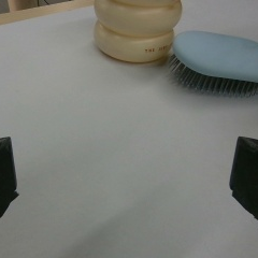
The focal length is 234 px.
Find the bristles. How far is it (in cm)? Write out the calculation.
Location: (213, 84)
Edges: (171, 69), (253, 95)
Apparent span = √((253 − 171)² + (95 − 69)²) = 86 px
True span ≈ 9.3 cm
Distance from the camera = focal length × true span ÷ apparent span = 234 × 9.3 ÷ 86 = 25.3 cm
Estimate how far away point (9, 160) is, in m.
0.087
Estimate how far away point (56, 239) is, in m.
0.138
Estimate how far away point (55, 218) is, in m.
0.146
